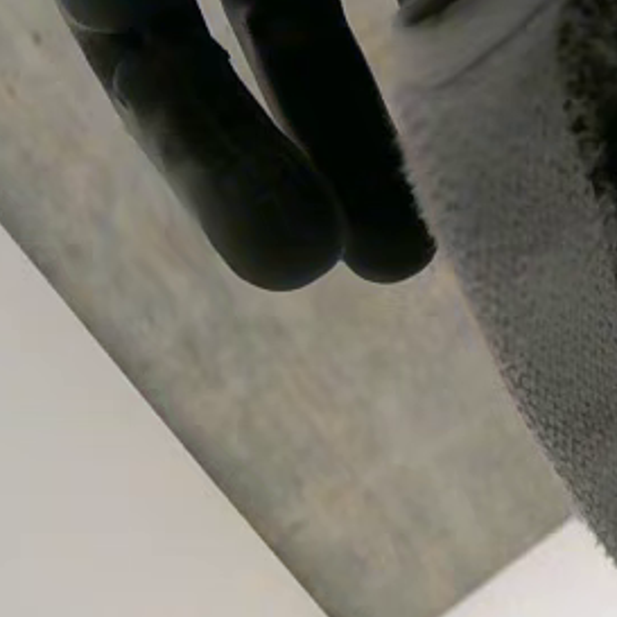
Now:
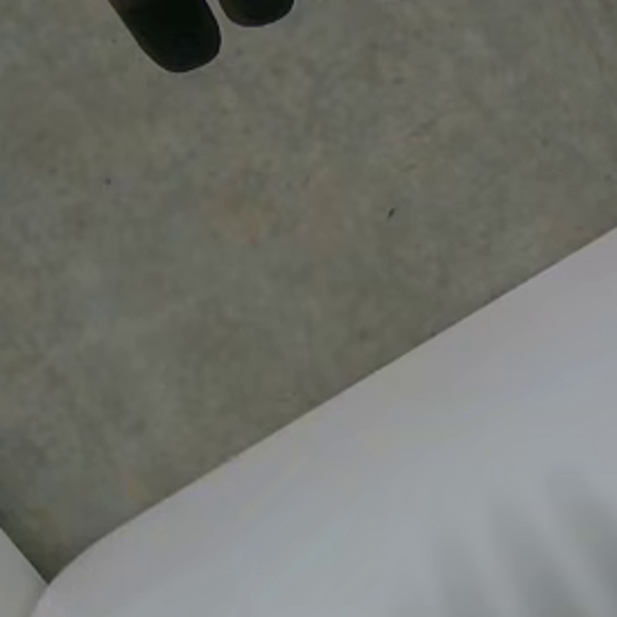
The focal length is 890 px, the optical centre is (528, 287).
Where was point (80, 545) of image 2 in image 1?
out of view
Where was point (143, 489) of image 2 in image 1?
[448, 587]
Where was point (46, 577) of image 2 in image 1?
out of view
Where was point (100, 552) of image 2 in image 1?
out of view
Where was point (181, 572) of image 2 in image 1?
out of view
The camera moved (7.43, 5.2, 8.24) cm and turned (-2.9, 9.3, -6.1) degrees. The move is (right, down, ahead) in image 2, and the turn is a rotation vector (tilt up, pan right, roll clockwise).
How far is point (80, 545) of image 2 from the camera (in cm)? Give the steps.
Match in image 1: out of view, so can't triangulate
Depth ≈ 65.7 cm
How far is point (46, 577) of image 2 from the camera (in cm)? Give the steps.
Match in image 1: out of view, so can't triangulate
Depth ≈ 65.3 cm
